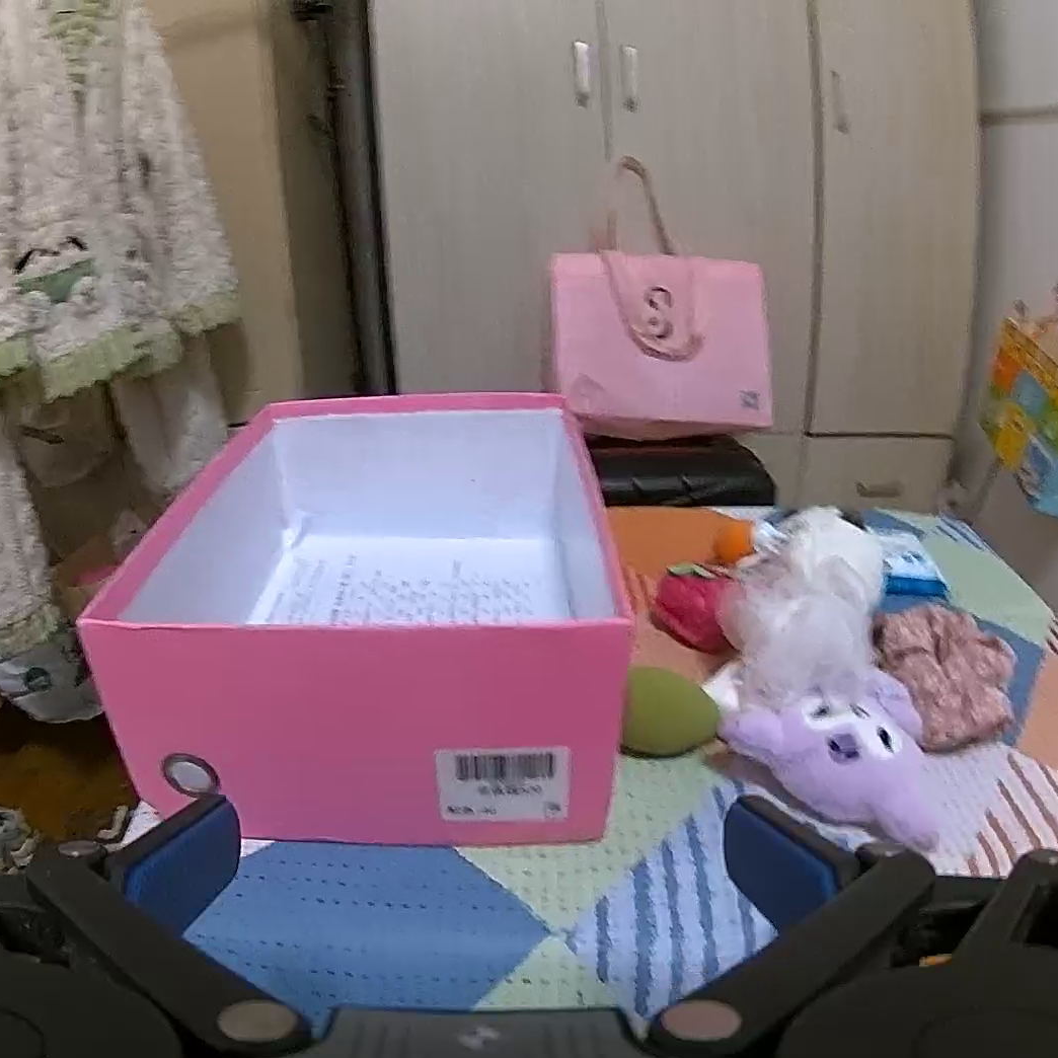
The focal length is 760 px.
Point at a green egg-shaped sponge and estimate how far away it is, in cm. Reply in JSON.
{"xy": [664, 715], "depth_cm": 34.4}
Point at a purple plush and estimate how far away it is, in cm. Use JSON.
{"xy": [841, 746], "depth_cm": 30.8}
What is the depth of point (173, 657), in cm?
26.6
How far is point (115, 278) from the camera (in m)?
0.829
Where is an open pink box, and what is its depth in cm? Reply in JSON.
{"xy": [355, 731], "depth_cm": 27.6}
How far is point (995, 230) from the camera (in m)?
0.963
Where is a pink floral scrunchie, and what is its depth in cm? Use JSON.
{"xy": [942, 675], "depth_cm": 34.5}
